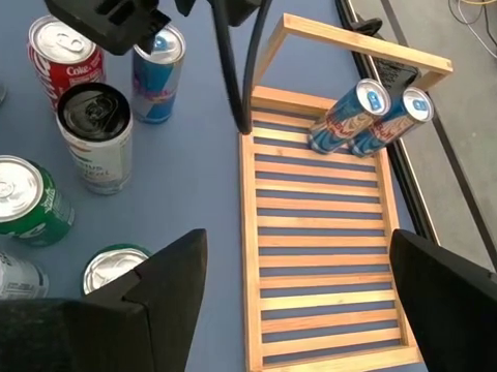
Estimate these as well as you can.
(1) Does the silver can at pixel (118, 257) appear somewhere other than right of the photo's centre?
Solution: yes
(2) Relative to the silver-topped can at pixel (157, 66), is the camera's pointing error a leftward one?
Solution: no
